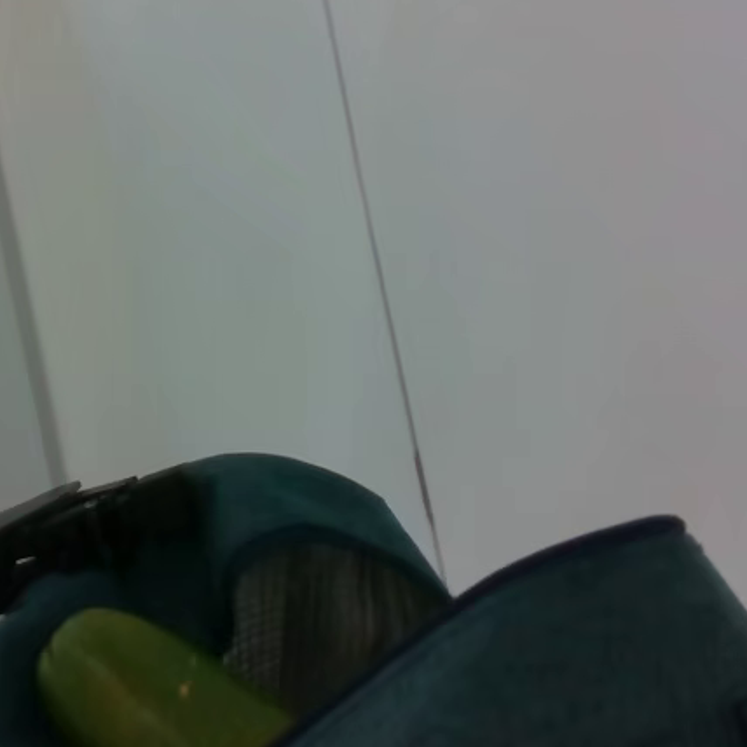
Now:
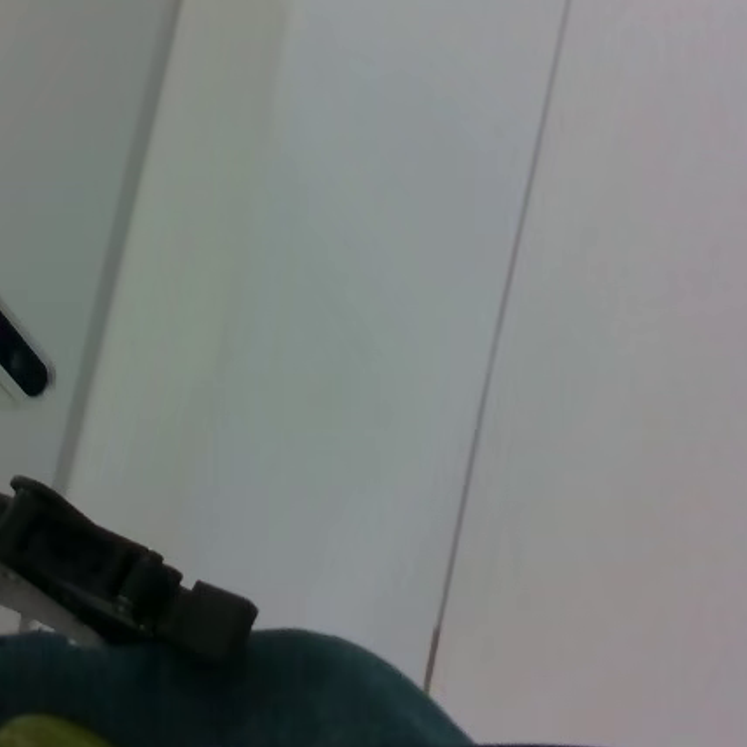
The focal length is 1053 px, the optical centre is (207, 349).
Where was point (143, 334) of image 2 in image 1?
[66, 285]
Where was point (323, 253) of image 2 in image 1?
[183, 146]
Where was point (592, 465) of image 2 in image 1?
[486, 251]
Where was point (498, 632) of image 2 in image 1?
[468, 437]
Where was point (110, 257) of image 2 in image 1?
[7, 224]
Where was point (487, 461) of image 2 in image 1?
[398, 284]
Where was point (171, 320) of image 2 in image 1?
[83, 262]
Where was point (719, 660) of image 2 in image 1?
[661, 386]
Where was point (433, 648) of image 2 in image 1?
[420, 473]
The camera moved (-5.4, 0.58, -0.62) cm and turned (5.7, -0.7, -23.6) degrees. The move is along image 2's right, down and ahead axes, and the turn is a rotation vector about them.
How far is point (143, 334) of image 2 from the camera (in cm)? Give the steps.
Same point in image 1: (66, 285)
Lens distortion: small
Without the rotation = (66, 285) rotated by (-5.7, 0.7, 23.6) degrees = (95, 339)
Parallax in x = 95 - 143 = -48 px
Pixels from centre = 95 - 207 = -112 px
Depth = (focal length · move right - pixels from centre · move ahead) / parallax = (1053 · (-5.4) - (-112) · (-0.62)) / (-48) = (-5686.2 - 69.44) / (-48) = -5755.64 / (-48) = 119.9 cm
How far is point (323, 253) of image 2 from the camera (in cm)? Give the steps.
Same point in image 1: (183, 146)
Lens distortion: small
Without the rotation = (183, 146) rotated by (-5.7, 0.7, 23.6) degrees = (257, 260)
Parallax in x = 257 - 323 = -66 px
Pixels from centre = 257 - 207 = 50 px
Depth = (focal length · move right - pixels from centre · move ahead) / parallax = (1053 · (-5.4) - 50 · (-0.62)) / (-66) = (-5686.2 - (-31)) / (-66) = -5655.2 / (-66) = 85.7 cm
